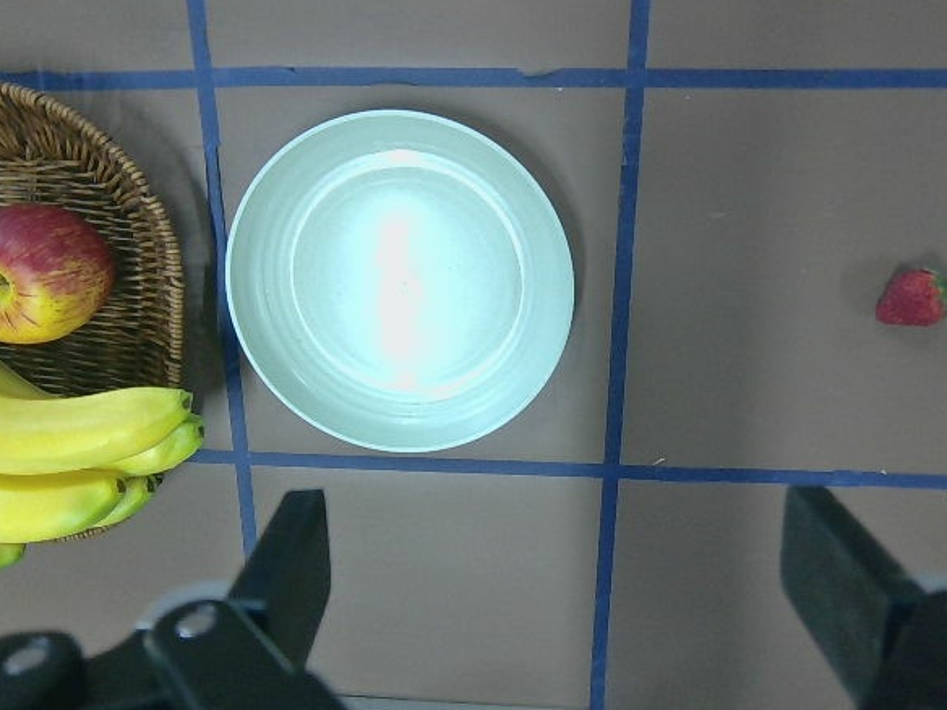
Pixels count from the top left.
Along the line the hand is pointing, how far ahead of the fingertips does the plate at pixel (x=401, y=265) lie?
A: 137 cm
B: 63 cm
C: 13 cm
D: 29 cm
D
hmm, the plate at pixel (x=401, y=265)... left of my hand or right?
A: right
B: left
B
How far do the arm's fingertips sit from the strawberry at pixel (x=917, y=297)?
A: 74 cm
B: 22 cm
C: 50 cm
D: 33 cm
D
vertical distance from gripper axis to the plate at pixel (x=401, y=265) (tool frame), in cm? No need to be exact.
Up 1 cm
